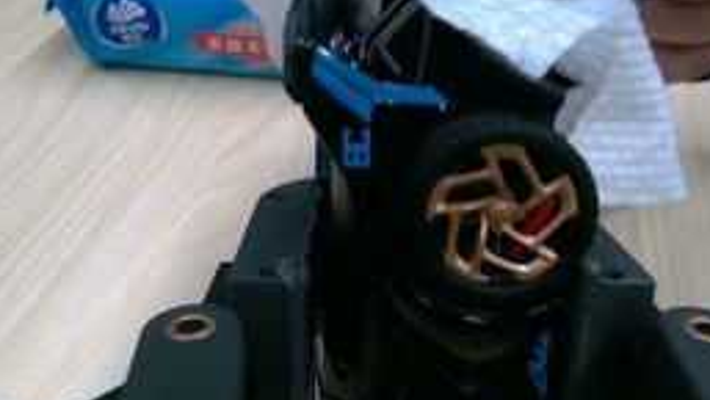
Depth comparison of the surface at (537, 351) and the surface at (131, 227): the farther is the surface at (131, 227).
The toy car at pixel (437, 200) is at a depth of seven centimetres.
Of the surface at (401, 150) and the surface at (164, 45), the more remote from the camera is the surface at (164, 45).
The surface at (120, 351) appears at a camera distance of twenty centimetres.
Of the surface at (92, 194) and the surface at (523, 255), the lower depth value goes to the surface at (523, 255).
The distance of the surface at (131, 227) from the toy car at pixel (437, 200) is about twenty centimetres.
